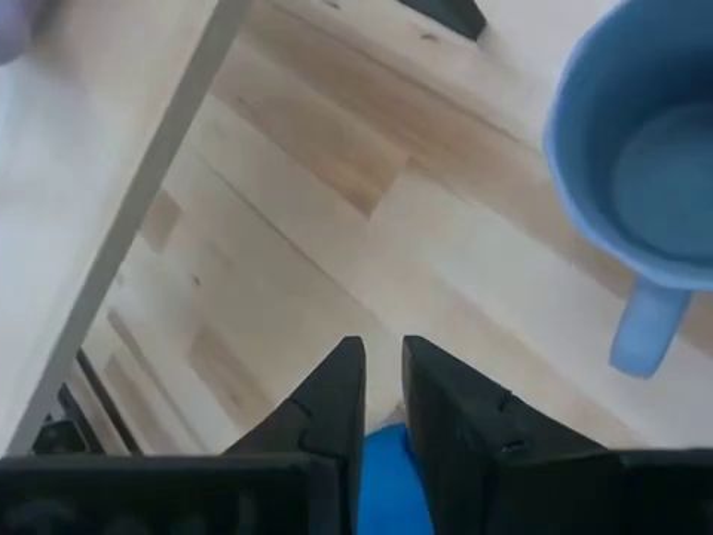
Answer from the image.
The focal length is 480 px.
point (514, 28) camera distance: 9.7 inches
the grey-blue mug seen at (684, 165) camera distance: 8.0 inches
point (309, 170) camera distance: 12.3 inches
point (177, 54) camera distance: 6.3 inches
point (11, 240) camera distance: 8.7 inches
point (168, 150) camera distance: 6.8 inches
